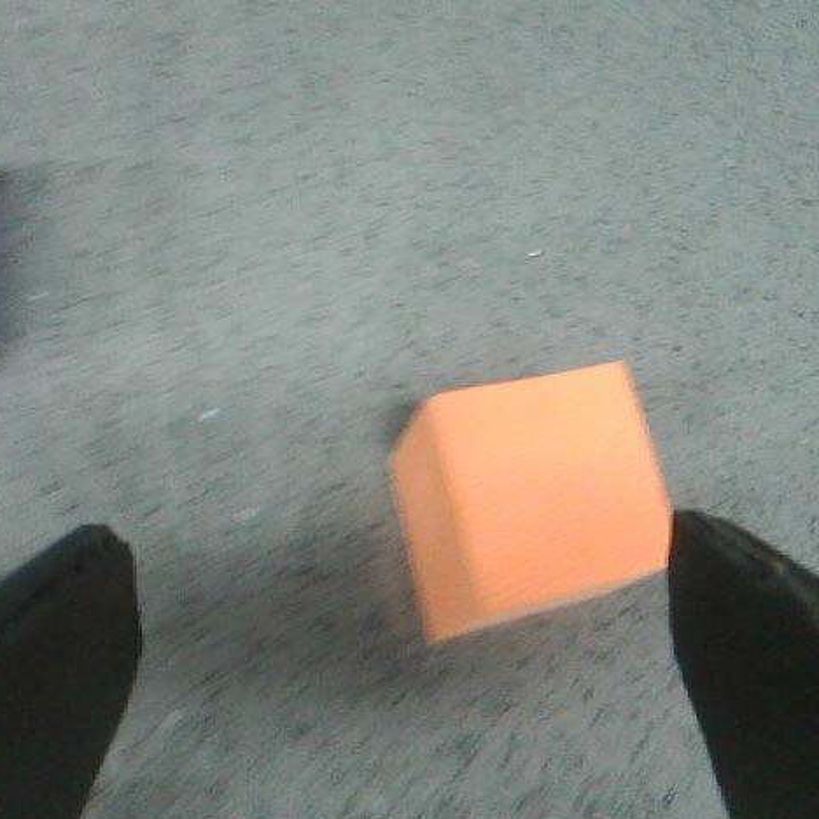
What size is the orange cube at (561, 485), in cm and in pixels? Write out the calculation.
Physical size ≈ 8.3 cm
Opposite edges: (401, 526), (656, 462)
Size in the image = √((656 - 401)² + (526 - 462)²) = 263 px
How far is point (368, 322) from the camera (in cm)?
30.6
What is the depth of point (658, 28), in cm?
39.2
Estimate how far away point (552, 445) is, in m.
0.23
